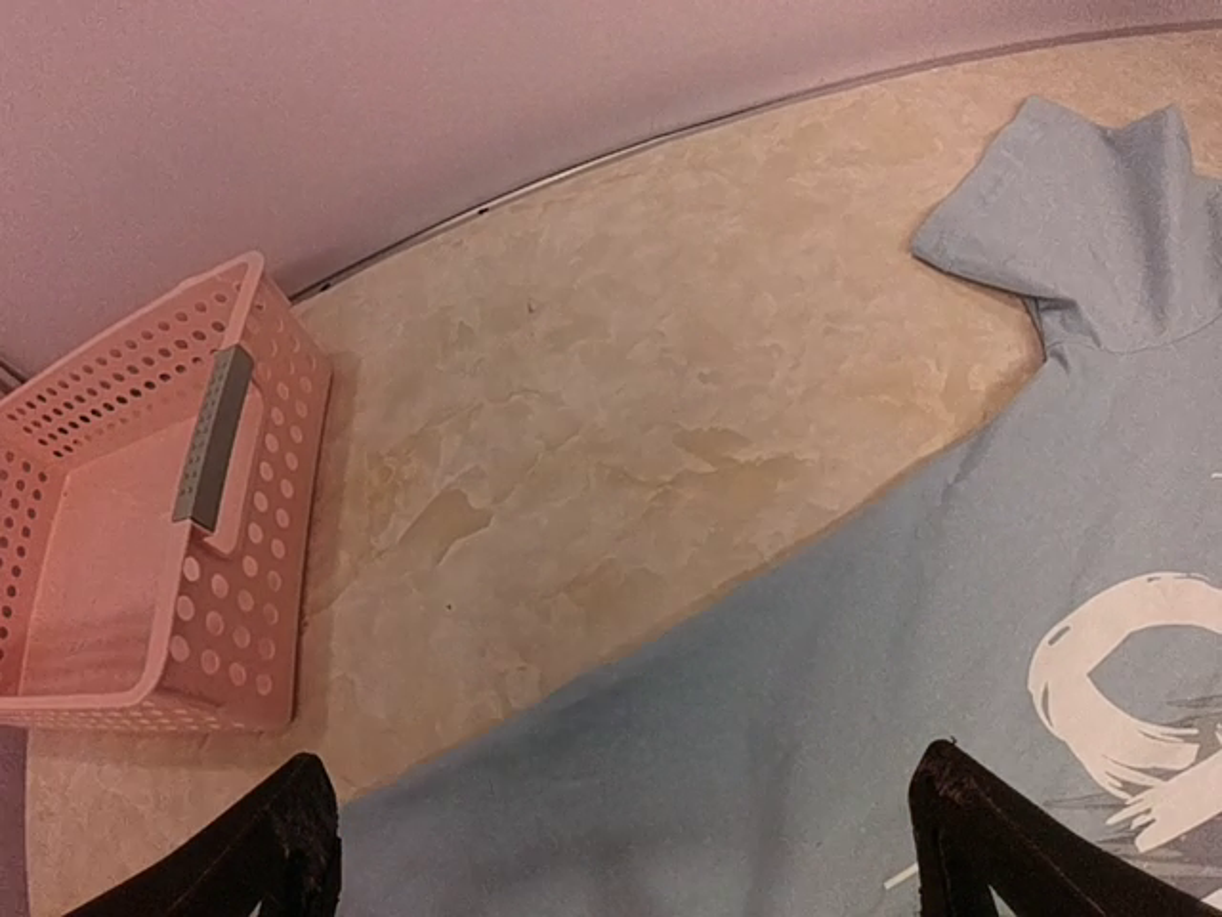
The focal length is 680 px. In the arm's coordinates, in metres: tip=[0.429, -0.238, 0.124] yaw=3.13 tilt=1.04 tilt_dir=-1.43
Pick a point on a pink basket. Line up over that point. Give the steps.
Pink basket: pixel (159, 453)
Where the gripper would land: (715, 814)
Error right in the image ≈ -0.320 m
Error up in the image ≈ 0.190 m
Image right, in the arm's axes = (cos(yaw), sin(yaw)) = (cos(3.13), sin(3.13)) = (-1.000, 0.012)
Image up, in the arm's axes = (-sin(yaw), cos(yaw)) = (-0.012, -1.000)
Move = error right × image right + error up × image up = -0.320 × (-1.000, 0.012) + 0.190 × (-0.012, -1.000) = (0.318, -0.194) m
Target = tip + move = (0.429, -0.238) + (0.318, -0.194) = (0.747, -0.432) m
Distance to move = √(0.318² + (-0.194)²) = 0.373 m
Lined up before the move (within 0.02 m)? 0.373 ≥ 0.02, so no
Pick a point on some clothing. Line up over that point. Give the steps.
Clothing: pixel (1020, 606)
Where the gripper would land: (715, 814)
Error right in the image ≈ 0.106 m
Error up in the image ≈ 0.050 m
Image right, in the arm's axes = (cos(yaw), sin(yaw)) = (cos(3.13), sin(3.13)) = (-1.000, 0.012)
Image up, in the arm's axes = (-sin(yaw), cos(yaw)) = (-0.012, -1.000)
Move = error right × image right + error up × image up = 0.106 × (-1.000, 0.012) + 0.050 × (-0.012, -1.000) = (-0.107, -0.049) m
Target = tip + move = (0.429, -0.238) + (-0.107, -0.049) = (0.322, -0.287) m
Distance to move = √((-0.107)² + (-0.049)²) = 0.118 m
Lined up before the move (within 0.02 m)? 0.118 ≥ 0.02, so no
